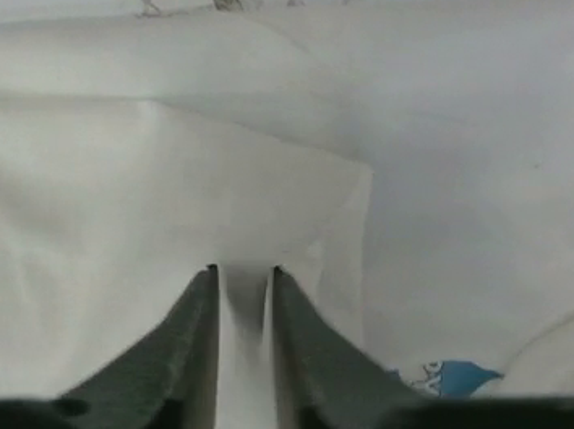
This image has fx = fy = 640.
Q1. Quick one: depth of the cream-white t-shirt at pixel x=64, y=183?
A1. 192mm

Q2. between the point at x=505, y=222 and the point at x=12, y=131 which is further from camera
A2. The point at x=505, y=222

Q3. distance from camera to the point at x=542, y=386?
A3. 246mm

Q4. Of the two, the point at x=432, y=381 and the point at x=111, y=42, which one is farther back?
A4. The point at x=432, y=381

Q5. What depth would a depth sensor at the camera report for the point at x=487, y=251?
A5. 236mm

Q6. Can you tell if the point at x=518, y=214 is more than 600mm away from the camera? Answer yes or no.
A6. No

Q7. distance from the cream-white t-shirt at pixel x=64, y=183 to the point at x=111, y=42?
A7. 46mm

